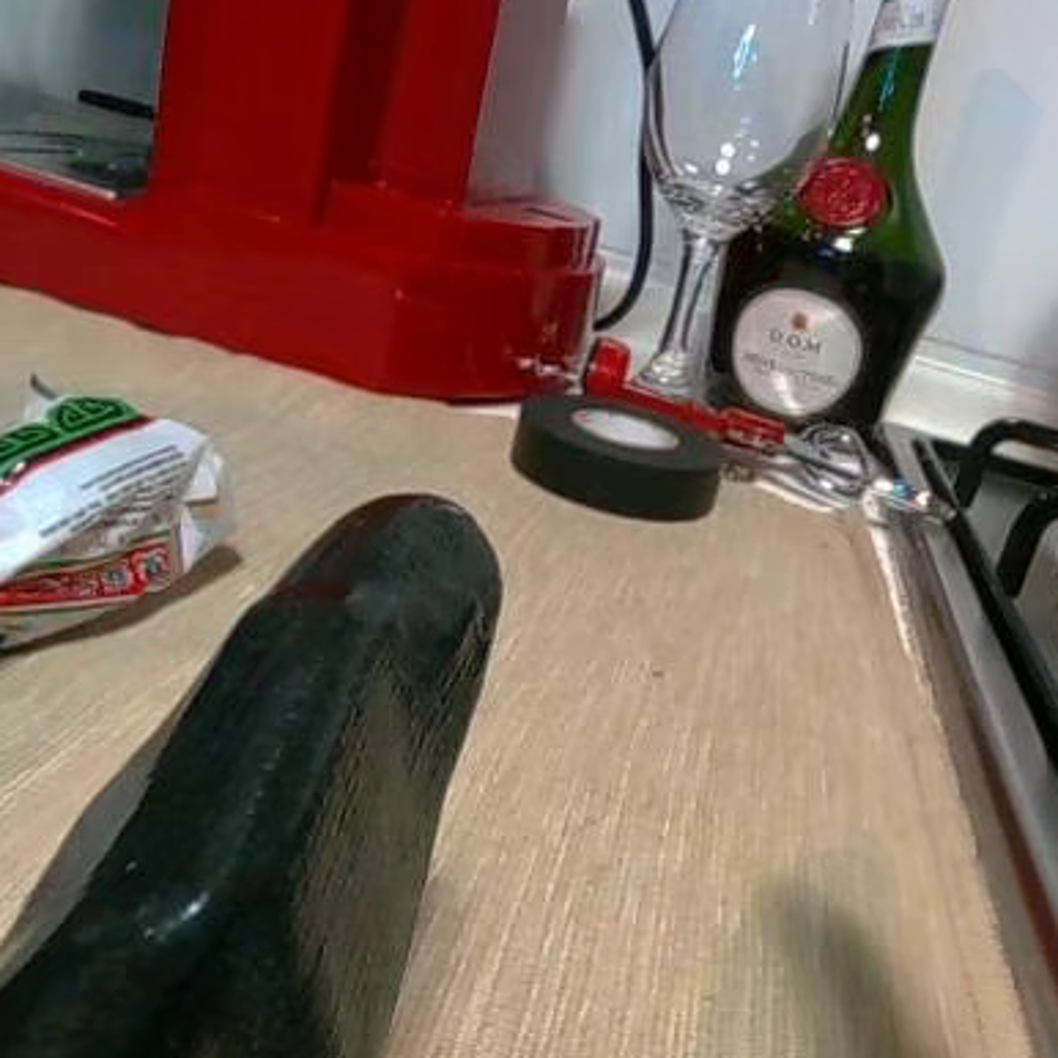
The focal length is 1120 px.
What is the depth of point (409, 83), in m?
0.403
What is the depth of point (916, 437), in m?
0.534
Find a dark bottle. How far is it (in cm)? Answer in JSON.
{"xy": [826, 300], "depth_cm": 47.3}
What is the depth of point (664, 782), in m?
0.204
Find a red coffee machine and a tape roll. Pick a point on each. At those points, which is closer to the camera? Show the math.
Red coffee machine: at (322, 204), depth ≈ 38.9 cm
Tape roll: at (607, 456), depth ≈ 34.4 cm
Comparison: 34.4 < 38.9
Answer: tape roll
